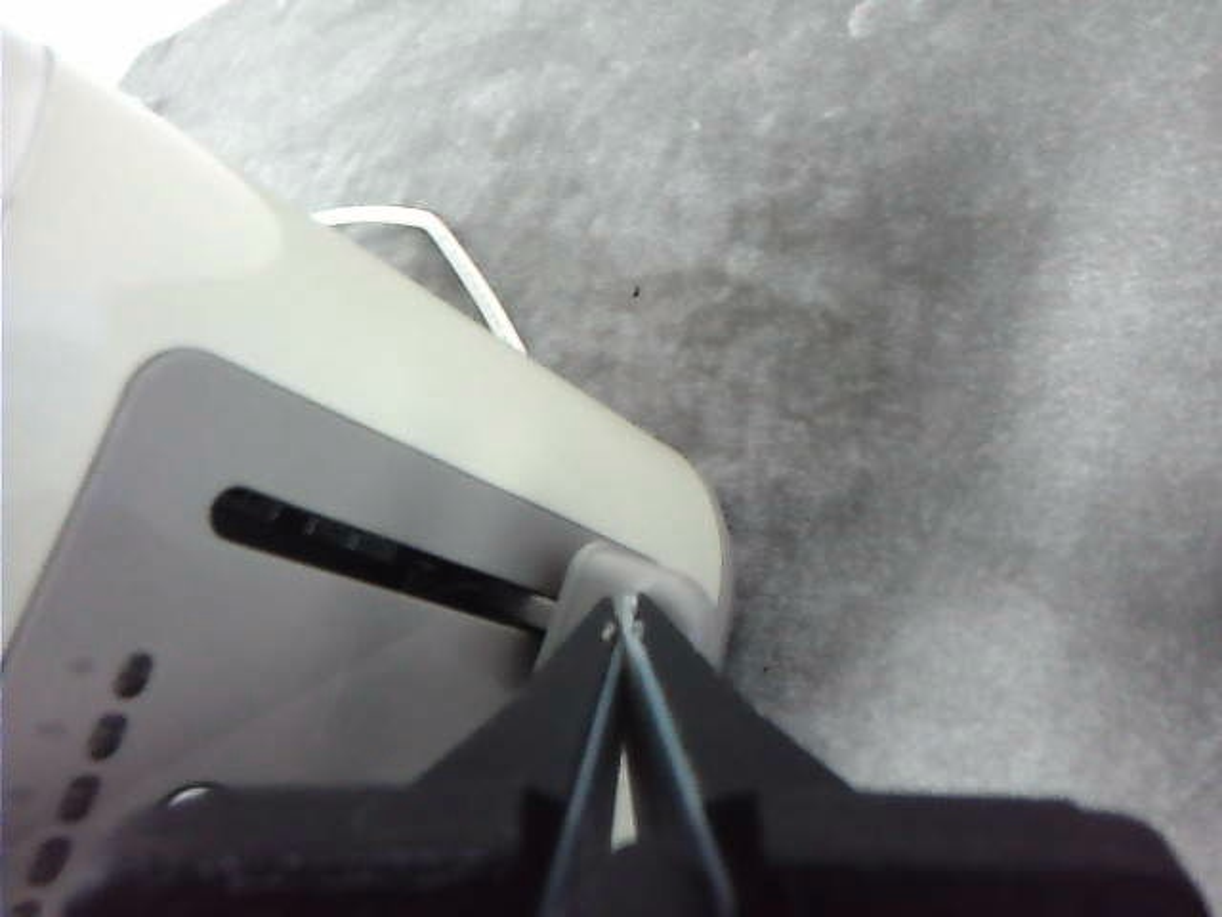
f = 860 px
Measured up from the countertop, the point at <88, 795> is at 0.130 m.
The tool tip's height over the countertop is 0.082 m.
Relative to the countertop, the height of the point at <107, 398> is 0.148 m.
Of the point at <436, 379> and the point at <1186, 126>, the point at <436, 379> is higher.
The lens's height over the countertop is 0.182 m.
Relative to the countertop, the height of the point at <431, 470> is 0.102 m.
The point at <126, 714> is 0.130 m above the countertop.
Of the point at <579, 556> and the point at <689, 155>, the point at <689, 155> is lower.
